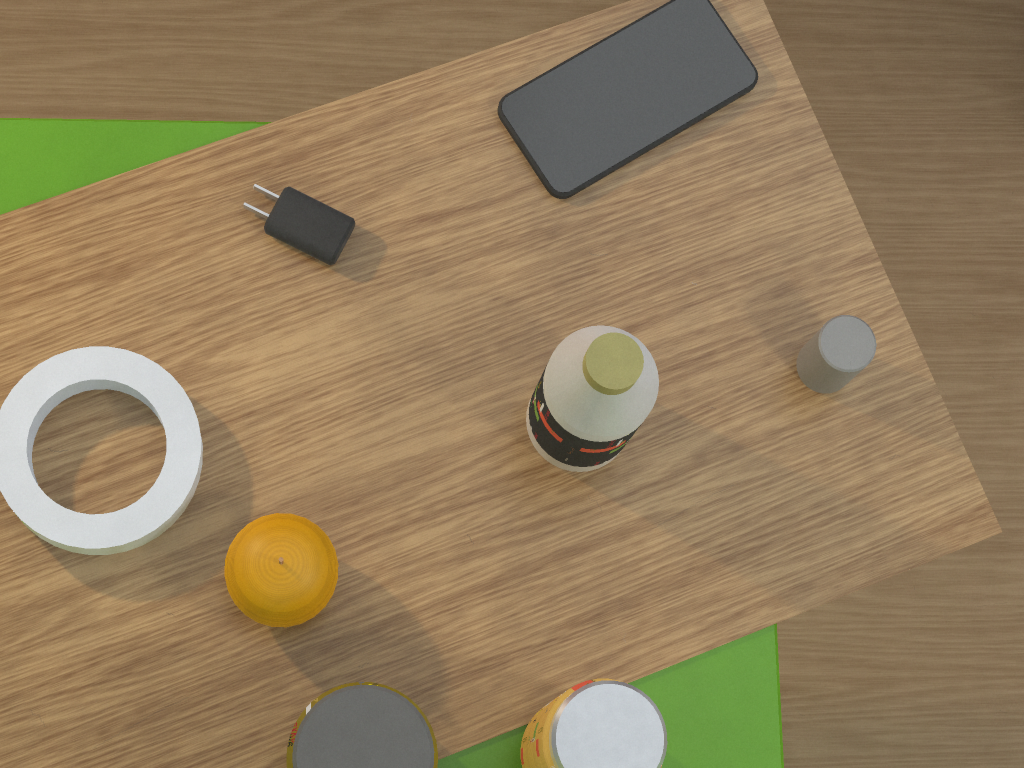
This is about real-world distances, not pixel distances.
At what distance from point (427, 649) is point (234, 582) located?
0.119 metres

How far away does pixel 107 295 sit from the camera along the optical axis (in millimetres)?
1188

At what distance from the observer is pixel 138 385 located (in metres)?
1.154

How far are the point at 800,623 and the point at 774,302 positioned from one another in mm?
692

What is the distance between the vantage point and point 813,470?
1.206 meters

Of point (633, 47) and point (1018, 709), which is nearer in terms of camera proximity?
point (633, 47)

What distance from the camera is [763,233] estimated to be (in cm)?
123.7

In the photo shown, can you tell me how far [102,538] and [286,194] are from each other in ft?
0.734

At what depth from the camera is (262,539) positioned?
111.1 cm

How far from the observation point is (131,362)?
3.793 feet

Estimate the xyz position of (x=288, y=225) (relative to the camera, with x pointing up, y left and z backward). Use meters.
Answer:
(0.091, 0.128, -1.191)

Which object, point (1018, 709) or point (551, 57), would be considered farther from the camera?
point (1018, 709)

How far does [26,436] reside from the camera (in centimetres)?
114.1

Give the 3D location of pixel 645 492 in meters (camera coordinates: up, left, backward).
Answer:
(-0.062, -0.077, -1.193)

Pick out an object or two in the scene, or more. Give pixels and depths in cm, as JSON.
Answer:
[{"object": "charger", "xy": [306, 224], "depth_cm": 119.3}, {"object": "cylinder", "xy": [836, 354], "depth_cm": 116.6}]

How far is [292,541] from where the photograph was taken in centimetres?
111.1

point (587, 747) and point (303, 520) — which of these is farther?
point (303, 520)

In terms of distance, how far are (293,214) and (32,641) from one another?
0.920 feet
